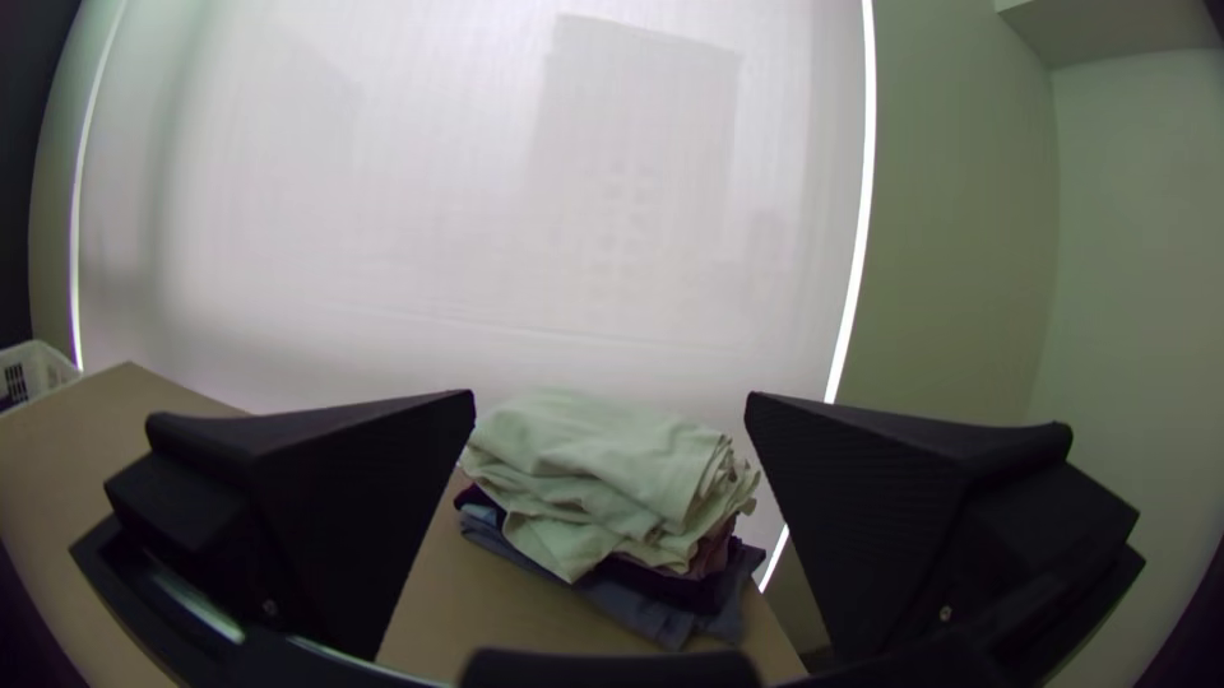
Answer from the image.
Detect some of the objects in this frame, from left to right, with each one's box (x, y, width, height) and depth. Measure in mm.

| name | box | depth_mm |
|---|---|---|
| white roller blind | [78, 0, 788, 456] | 562 |
| folded dark blue cloth | [454, 484, 274, 131] | 339 |
| folded dark blue cloth | [460, 505, 305, 146] | 327 |
| folded beige cloth | [460, 390, 300, 192] | 408 |

